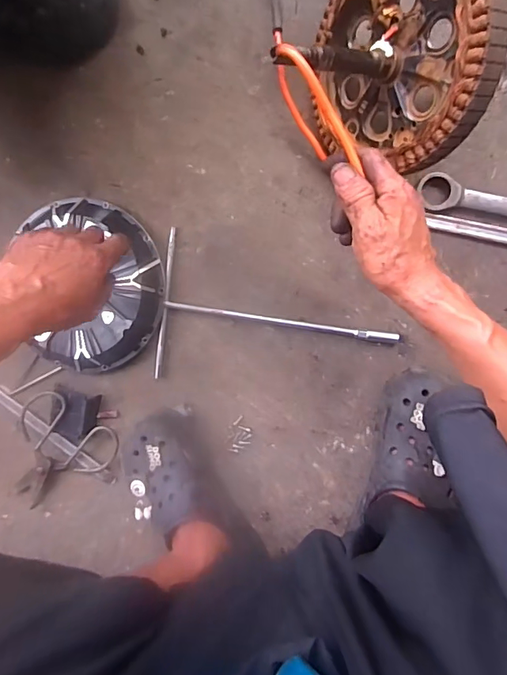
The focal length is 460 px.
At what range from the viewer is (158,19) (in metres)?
0.53

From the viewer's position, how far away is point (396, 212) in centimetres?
34.2

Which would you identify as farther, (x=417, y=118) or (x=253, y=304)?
(x=253, y=304)

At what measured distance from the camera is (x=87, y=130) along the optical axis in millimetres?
561

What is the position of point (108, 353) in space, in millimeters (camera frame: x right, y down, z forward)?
(-187, 20, 588)

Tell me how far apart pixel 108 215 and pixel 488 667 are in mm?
540

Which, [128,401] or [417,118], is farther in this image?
[128,401]

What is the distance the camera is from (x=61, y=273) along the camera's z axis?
14.34 inches

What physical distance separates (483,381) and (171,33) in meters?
0.52

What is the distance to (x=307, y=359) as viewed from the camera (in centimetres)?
58.2

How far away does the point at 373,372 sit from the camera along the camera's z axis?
1.882 feet

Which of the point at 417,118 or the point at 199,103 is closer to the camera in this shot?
the point at 417,118

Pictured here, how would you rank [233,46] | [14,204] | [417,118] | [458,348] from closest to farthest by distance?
[458,348] → [417,118] → [233,46] → [14,204]

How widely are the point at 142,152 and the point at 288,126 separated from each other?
18.6 cm

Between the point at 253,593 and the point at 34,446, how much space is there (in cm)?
39.0

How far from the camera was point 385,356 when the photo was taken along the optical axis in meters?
0.57

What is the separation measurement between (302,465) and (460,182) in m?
0.39

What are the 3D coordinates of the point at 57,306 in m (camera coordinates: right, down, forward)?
(-0.158, -0.025, 0.363)

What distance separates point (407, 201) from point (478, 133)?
25.7 cm

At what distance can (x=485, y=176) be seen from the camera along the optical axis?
526 mm

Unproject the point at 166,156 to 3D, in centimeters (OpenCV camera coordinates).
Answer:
(-11.0, -22.8, 56.2)

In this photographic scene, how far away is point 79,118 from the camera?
22.04 inches

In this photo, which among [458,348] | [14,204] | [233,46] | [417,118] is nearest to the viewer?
[458,348]
